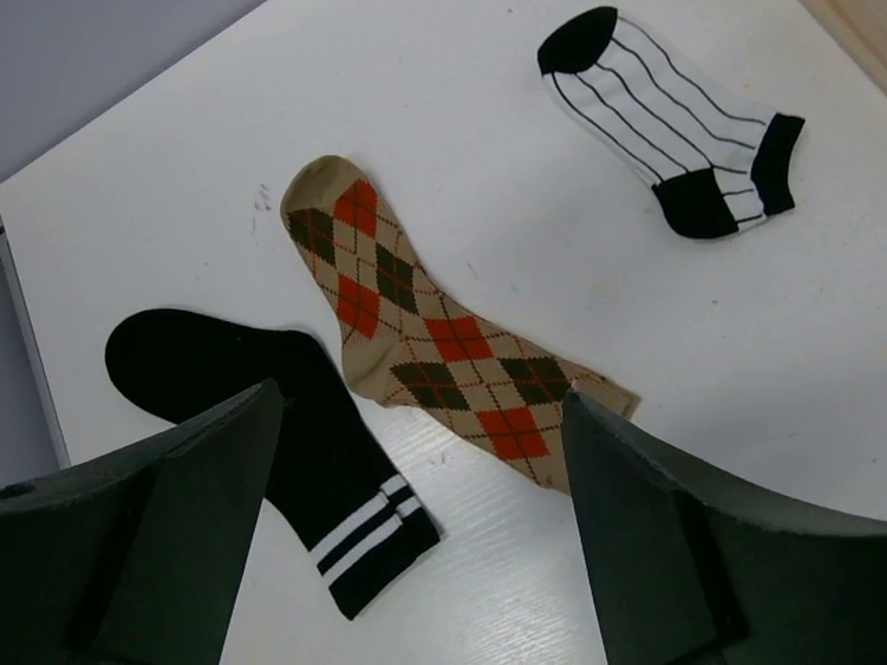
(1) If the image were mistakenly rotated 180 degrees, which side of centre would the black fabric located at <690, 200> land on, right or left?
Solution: Left.
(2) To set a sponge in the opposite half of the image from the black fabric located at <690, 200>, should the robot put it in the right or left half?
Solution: Left.
